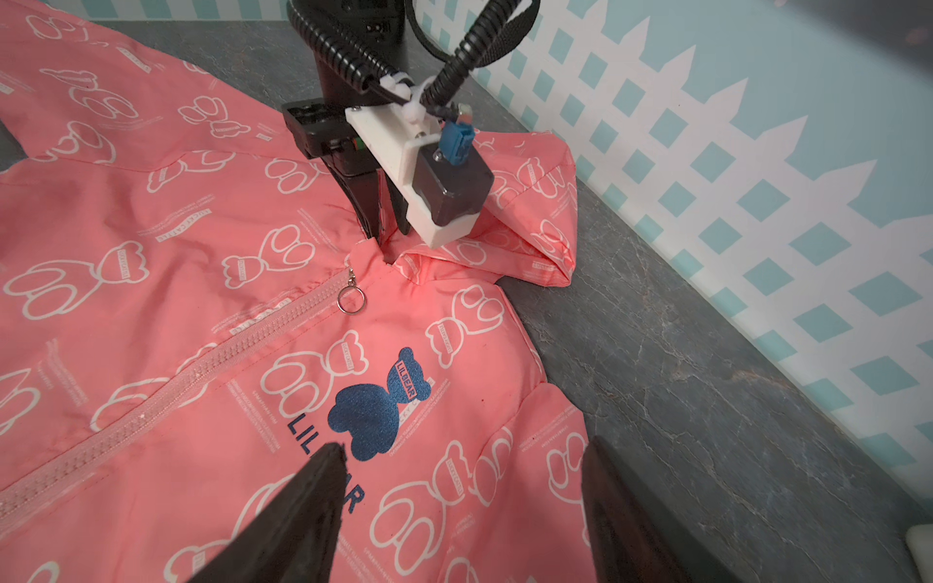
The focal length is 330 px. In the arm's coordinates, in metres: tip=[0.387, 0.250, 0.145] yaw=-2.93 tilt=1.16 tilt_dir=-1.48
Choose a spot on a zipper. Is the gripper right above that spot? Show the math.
Zipper: at (215, 363)
Going straight down, the gripper lands at: (406, 518)
Error right in the picture ~ -0.132 m
Error up in the picture ~ 0.075 m
Picture right, in the arm's axes = (cos(yaw), sin(yaw)) = (cos(-2.93), sin(-2.93)) = (-0.978, -0.210)
Picture up, in the arm's axes = (-sin(yaw), cos(yaw)) = (0.210, -0.978)
Move = error right * picture right + error up * picture up = -0.132 * (-0.978, -0.210) + 0.075 * (0.210, -0.978) = (0.145, -0.046) m
New position = tip + move = (0.387, 0.250) + (0.145, -0.046) = (0.532, 0.204) m
Length of the move = sqrt(0.145**2 + (-0.046)**2) = 0.152 m
Lined up (within 0.02 m)? 0.152 >= 0.02, so no
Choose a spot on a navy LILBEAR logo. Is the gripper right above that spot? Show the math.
Navy LILBEAR logo: at (364, 414)
Going straight down, the gripper lands at: (406, 518)
Error right in the picture ~ -0.034 m
Error up in the picture ~ 0.053 m
Picture right, in the arm's axes = (cos(yaw), sin(yaw)) = (cos(-2.93), sin(-2.93)) = (-0.978, -0.210)
Picture up, in the arm's axes = (-sin(yaw), cos(yaw)) = (0.210, -0.978)
Move = error right * picture right + error up * picture up = -0.034 * (-0.978, -0.210) + 0.053 * (0.210, -0.978) = (0.044, -0.045) m
New position = tip + move = (0.387, 0.250) + (0.044, -0.045) = (0.431, 0.205) m
Length of the move = sqrt(0.044**2 + (-0.045)**2) = 0.063 m
Lined up (within 0.02 m)? 0.063 >= 0.02, so no
